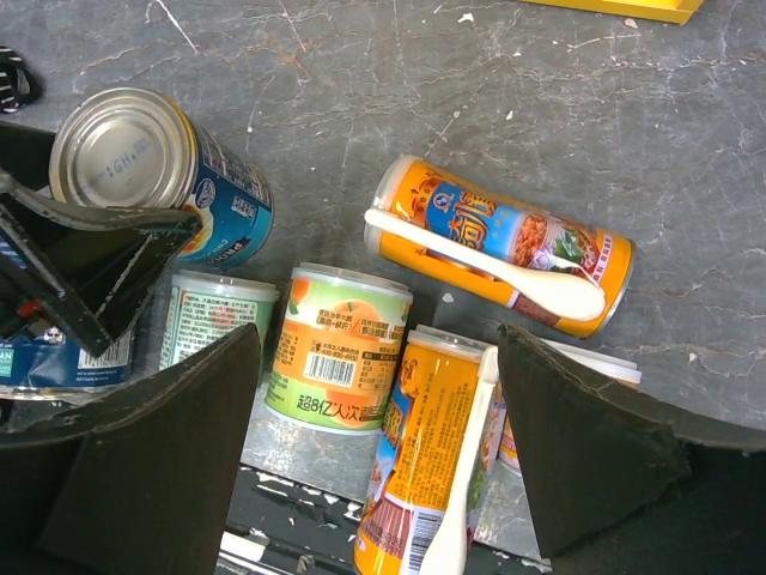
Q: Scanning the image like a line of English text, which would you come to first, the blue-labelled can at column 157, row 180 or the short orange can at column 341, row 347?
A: the blue-labelled can
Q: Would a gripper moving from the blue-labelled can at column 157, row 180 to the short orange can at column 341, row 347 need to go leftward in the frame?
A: no
